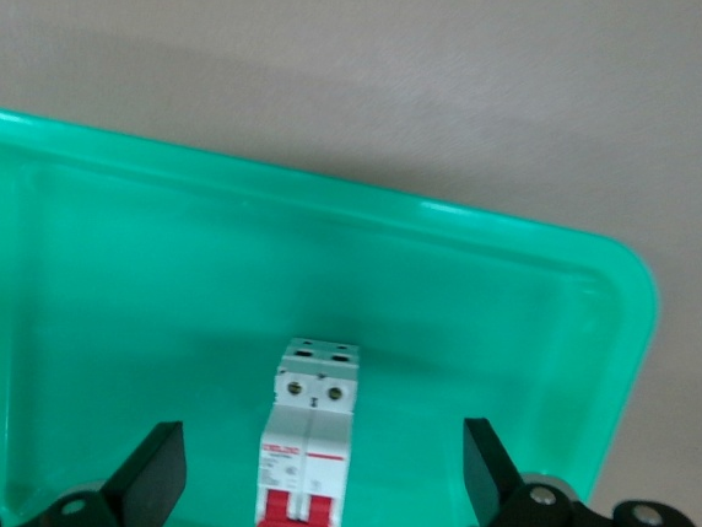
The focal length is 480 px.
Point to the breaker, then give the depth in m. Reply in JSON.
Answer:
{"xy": [309, 451], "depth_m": 0.187}

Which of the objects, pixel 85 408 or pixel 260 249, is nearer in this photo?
pixel 260 249

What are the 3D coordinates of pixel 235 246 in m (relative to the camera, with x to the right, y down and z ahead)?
(-0.058, -0.009, 0.239)

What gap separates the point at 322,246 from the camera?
236mm

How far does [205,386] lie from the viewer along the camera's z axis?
0.26 m

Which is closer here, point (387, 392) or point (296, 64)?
point (296, 64)

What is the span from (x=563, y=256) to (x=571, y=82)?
0.261 ft

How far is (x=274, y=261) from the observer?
0.785 ft

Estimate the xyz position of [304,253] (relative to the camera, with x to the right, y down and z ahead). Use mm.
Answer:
(-23, -5, 238)

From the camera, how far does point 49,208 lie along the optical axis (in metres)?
0.24

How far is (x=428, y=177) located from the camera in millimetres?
226

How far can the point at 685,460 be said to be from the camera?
0.833 feet

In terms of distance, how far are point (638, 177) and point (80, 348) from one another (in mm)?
297

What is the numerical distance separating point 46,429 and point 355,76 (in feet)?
0.84

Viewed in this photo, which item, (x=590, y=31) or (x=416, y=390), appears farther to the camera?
(x=416, y=390)

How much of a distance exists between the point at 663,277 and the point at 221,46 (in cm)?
23.9

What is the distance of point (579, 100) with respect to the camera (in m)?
0.21

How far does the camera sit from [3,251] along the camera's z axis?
0.787 ft
